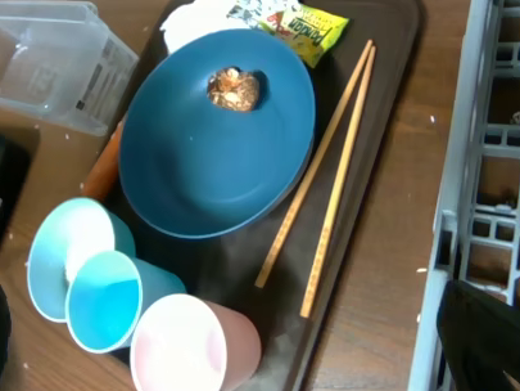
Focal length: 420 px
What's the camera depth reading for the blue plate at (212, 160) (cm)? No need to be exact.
42 cm.
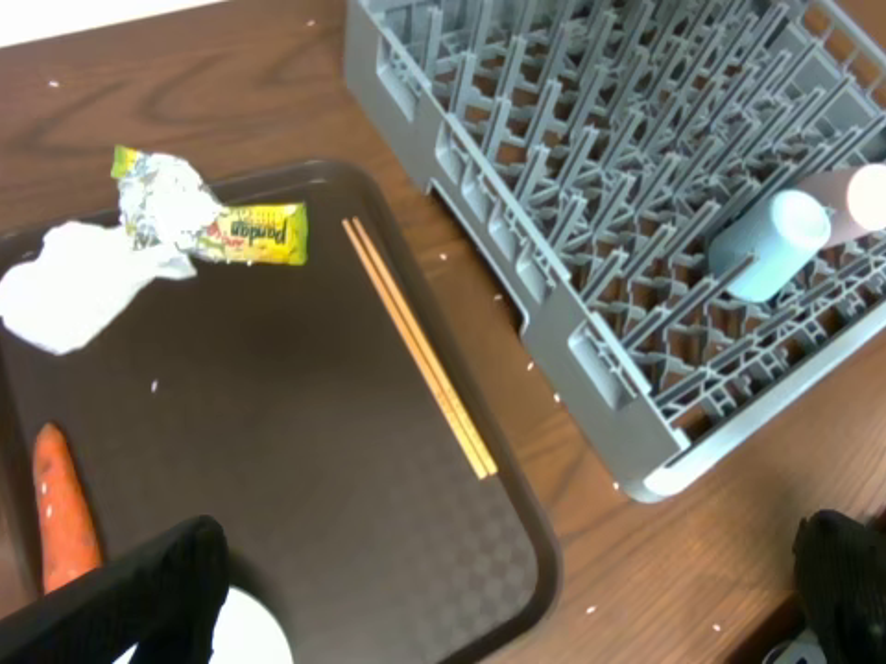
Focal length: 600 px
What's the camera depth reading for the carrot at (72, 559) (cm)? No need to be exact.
34 cm.
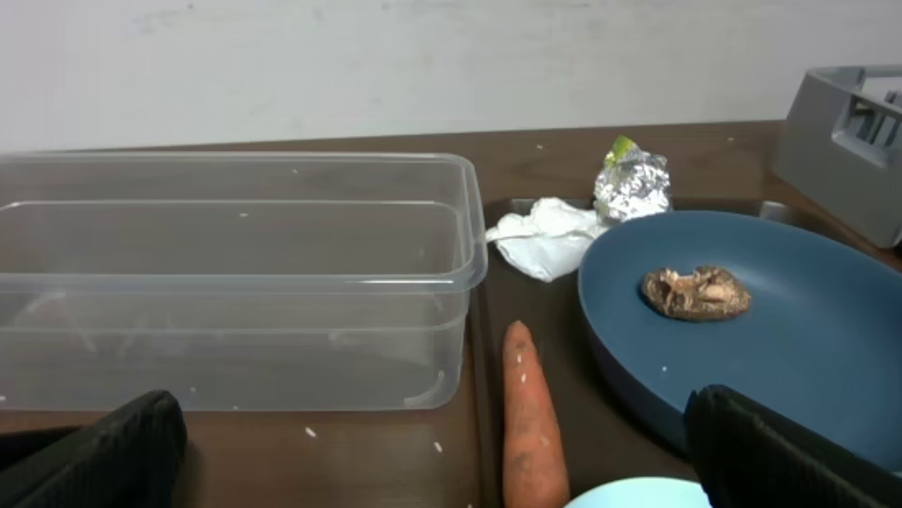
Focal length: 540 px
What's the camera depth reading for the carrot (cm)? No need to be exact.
23 cm.
